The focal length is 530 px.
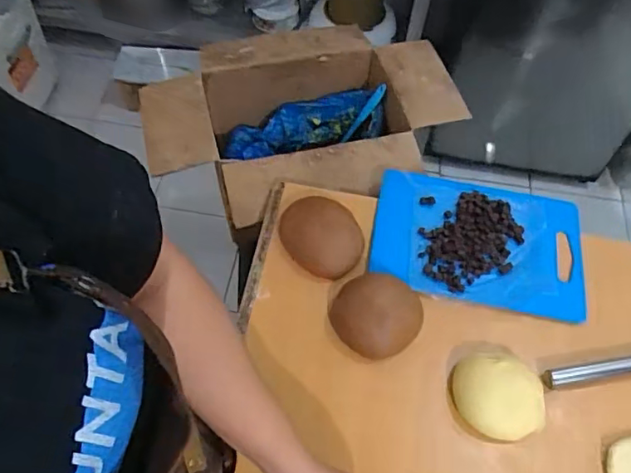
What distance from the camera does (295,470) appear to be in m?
0.46

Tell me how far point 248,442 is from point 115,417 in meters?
0.22

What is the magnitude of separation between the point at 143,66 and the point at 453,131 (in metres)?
1.02

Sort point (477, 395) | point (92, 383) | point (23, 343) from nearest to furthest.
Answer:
point (23, 343), point (92, 383), point (477, 395)

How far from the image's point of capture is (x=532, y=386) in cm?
62.3

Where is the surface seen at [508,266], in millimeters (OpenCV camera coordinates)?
(263, 41, 720)

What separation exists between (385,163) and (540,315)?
0.32m

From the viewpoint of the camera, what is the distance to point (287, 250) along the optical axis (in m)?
0.72

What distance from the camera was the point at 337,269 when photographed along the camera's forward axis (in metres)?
0.71

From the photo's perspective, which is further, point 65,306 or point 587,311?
point 587,311

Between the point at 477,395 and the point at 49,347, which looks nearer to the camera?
the point at 49,347

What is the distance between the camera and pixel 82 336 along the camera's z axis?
255 millimetres

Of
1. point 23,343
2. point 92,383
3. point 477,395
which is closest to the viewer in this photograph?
point 23,343

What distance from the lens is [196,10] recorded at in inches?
64.93

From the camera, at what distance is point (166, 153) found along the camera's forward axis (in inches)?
32.15

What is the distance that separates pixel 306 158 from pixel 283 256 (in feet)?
0.62

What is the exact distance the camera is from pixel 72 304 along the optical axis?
0.25 meters

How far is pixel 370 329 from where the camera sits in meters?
0.65

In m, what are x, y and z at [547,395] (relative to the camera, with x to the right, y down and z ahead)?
(0.281, 0.192, 0.640)

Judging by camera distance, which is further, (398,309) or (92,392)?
(398,309)

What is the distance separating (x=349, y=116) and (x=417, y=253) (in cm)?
39.7

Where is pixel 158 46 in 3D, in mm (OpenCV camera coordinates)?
(-492, -597, 1678)

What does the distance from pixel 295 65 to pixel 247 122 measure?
0.475ft
